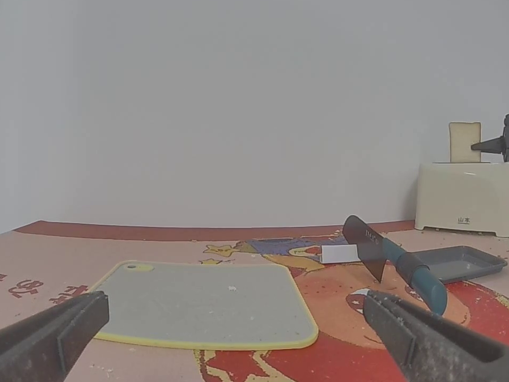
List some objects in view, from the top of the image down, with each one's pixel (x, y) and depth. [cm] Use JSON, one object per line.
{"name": "knife with teal handle", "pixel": [373, 249], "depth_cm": 34.3}
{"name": "white rectangular block", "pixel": [344, 253], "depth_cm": 41.1}
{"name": "grey tray", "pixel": [455, 263], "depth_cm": 34.6}
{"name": "grey cutting board", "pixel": [230, 306], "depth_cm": 28.1}

